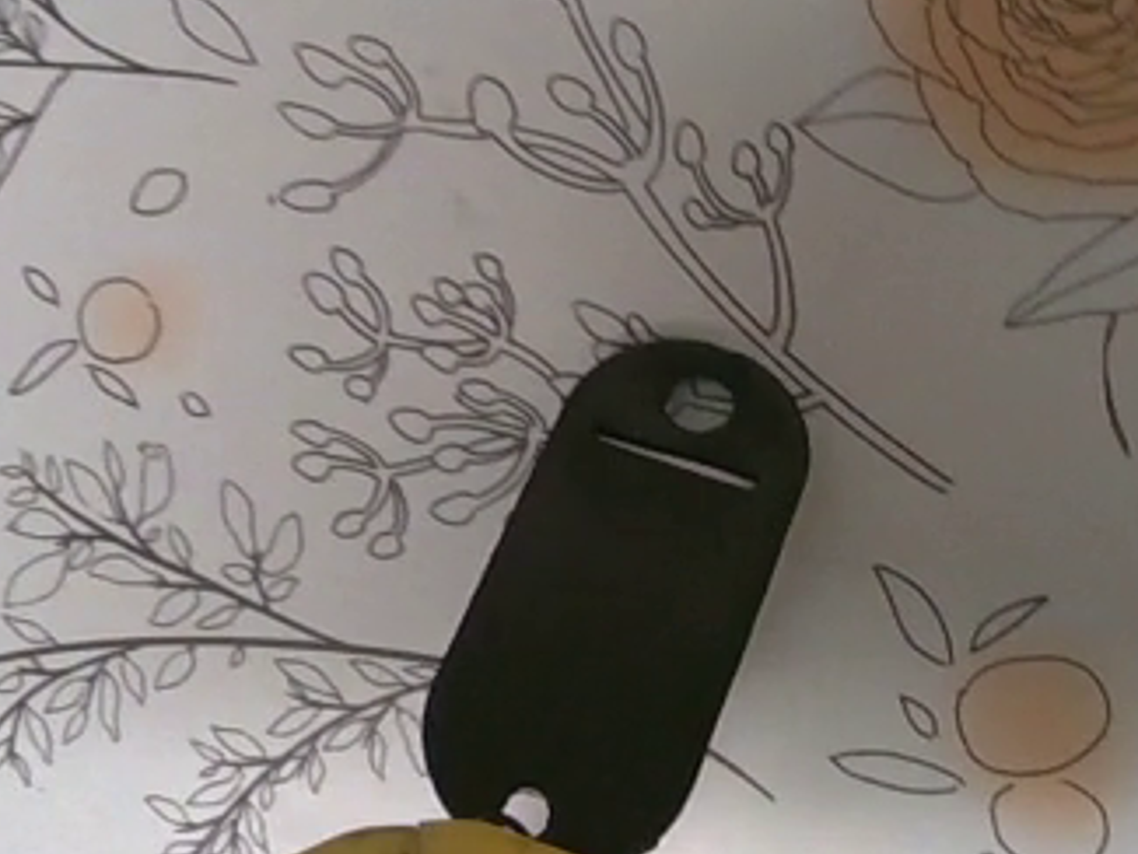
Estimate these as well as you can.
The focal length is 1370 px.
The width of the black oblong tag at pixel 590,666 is 2.3 cm.
